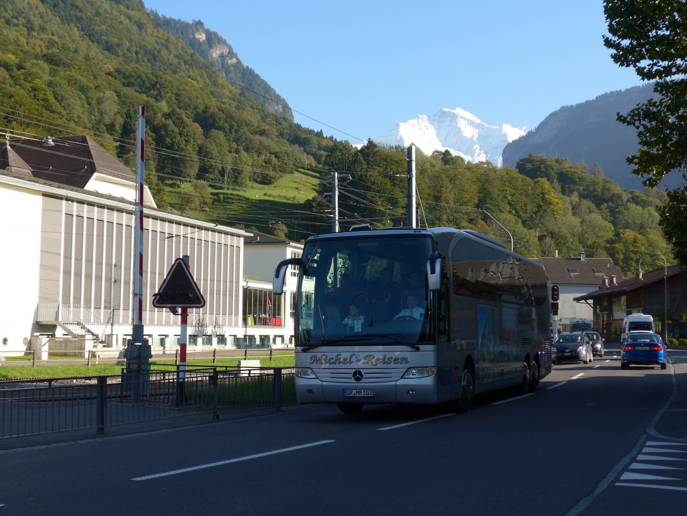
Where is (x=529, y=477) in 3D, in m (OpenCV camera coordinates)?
(1.98, 2.34, 8.83)

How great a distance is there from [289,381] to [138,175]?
7102 millimetres

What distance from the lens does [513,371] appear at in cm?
2109

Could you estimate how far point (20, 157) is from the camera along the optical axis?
75.6 m

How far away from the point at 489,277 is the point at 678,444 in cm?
757

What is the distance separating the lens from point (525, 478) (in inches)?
346

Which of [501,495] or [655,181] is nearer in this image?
[501,495]

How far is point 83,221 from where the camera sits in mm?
58500

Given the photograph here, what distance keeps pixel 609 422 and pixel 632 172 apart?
10.5m

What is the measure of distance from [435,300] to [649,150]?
423 inches

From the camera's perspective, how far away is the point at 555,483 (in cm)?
852

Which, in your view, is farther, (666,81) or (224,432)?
(666,81)

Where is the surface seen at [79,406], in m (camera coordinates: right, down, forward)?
(-4.24, 2.39, 13.29)

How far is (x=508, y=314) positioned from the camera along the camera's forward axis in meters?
20.8

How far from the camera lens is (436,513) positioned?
22.8 ft

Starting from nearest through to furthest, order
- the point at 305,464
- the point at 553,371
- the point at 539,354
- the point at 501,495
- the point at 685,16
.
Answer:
1. the point at 501,495
2. the point at 305,464
3. the point at 685,16
4. the point at 539,354
5. the point at 553,371

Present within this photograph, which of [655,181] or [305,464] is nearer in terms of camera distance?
[305,464]

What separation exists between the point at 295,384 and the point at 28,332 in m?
43.7

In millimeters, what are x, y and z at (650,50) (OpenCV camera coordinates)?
(7938, -5374, 21406)

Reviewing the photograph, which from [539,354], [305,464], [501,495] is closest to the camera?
[501,495]

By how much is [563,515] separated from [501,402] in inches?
510

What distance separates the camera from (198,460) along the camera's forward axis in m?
10.2

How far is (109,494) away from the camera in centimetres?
791
